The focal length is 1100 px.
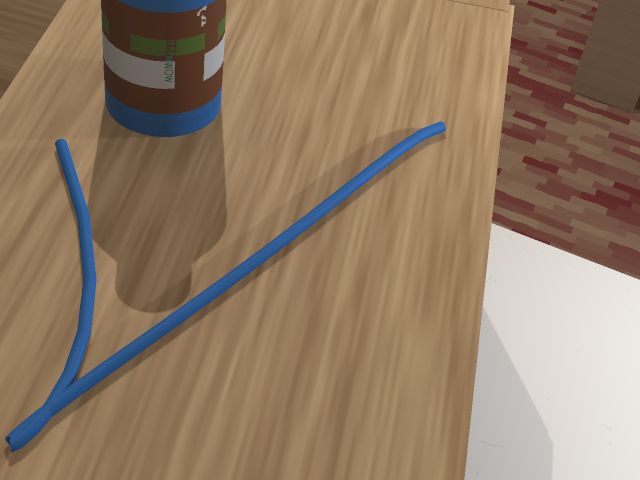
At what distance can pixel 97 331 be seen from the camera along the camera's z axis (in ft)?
1.537

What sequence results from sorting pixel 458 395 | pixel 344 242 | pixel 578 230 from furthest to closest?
pixel 578 230
pixel 344 242
pixel 458 395

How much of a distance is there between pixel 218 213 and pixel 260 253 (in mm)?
38

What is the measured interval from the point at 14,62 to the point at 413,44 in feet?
1.063

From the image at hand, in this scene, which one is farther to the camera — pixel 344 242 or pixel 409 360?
pixel 344 242

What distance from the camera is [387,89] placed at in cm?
61.3

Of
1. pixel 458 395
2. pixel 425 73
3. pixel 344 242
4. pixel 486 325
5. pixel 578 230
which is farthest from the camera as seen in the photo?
pixel 578 230

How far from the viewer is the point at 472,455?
0.704 m

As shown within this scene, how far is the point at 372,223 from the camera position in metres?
0.534

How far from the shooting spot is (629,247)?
5.890ft

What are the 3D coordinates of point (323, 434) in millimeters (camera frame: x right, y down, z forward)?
(1, 79, 443)

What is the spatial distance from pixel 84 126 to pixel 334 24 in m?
0.173

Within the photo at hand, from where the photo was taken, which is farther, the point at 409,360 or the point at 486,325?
the point at 486,325

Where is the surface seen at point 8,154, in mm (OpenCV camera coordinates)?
(-154, -42, 542)

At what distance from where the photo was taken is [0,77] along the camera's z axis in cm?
82.3

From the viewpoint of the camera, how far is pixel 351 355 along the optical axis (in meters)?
0.474

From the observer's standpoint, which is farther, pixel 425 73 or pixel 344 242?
pixel 425 73

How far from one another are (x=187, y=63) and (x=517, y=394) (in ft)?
1.133

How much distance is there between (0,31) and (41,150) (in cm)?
28.4

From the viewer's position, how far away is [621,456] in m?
0.716

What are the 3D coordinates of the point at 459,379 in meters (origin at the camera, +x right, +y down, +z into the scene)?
(0.060, 0.060, 0.471)

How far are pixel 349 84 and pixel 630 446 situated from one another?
31.2cm

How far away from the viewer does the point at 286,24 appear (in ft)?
2.125
